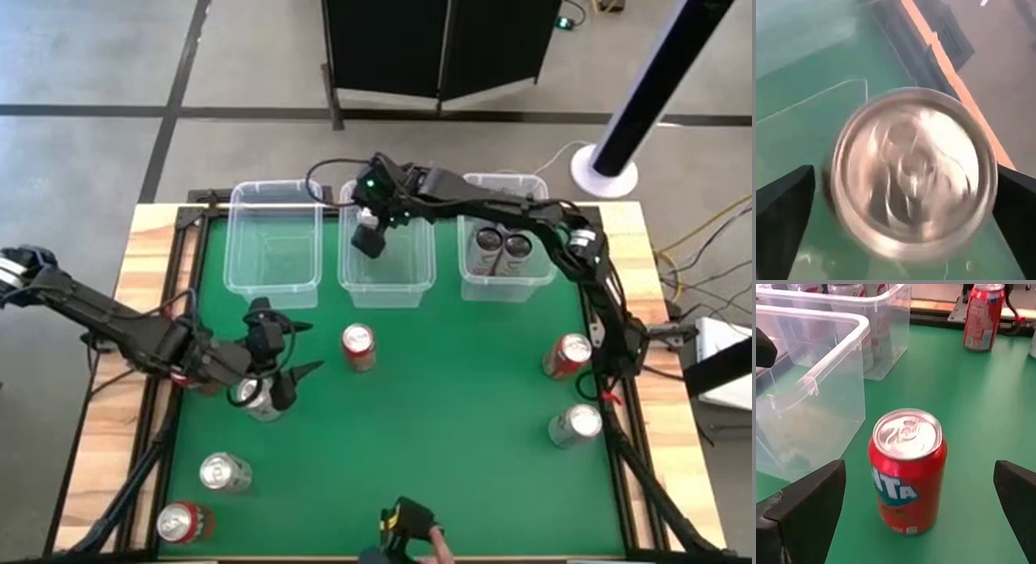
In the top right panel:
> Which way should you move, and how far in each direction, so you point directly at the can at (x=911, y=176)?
0.1 centimeters right / 0.7 centimeters up.
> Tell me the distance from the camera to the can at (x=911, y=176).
9.9 centimeters.
